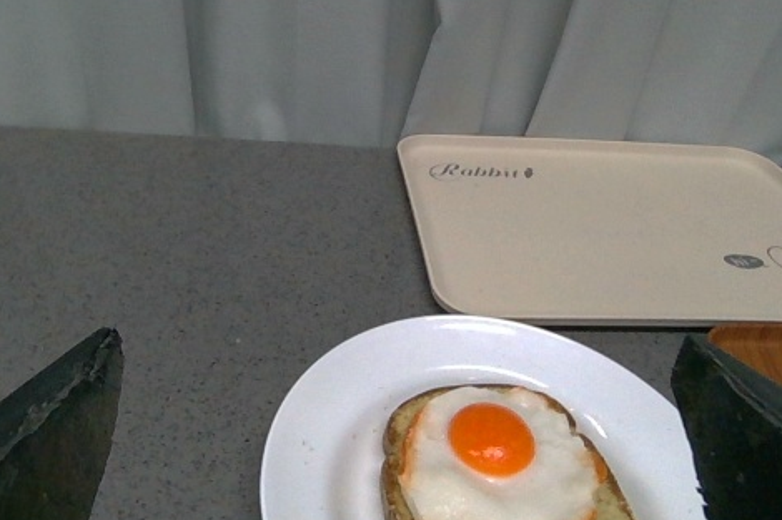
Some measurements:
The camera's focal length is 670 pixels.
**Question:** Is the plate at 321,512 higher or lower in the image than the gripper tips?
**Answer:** Lower.

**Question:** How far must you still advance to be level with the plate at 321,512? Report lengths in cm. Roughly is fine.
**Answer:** 12 cm.

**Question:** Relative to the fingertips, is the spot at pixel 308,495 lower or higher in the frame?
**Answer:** Lower.

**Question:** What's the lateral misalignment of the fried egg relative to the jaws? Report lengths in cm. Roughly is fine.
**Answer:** 7 cm right.

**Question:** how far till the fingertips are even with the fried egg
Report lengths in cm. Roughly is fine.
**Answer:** 12 cm.

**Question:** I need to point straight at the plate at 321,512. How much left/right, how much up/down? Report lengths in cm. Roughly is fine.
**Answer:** 1 cm left, 19 cm down.

